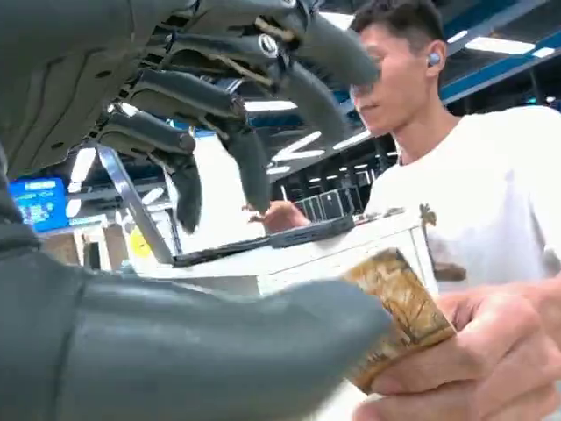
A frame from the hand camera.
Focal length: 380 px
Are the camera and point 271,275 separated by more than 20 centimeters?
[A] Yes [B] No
A
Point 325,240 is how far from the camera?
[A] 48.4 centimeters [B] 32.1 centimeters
B
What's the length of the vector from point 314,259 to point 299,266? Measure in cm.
1.5 centimeters
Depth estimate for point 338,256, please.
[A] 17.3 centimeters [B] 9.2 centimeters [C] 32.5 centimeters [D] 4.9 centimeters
C
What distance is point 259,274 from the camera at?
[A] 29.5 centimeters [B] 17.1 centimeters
A
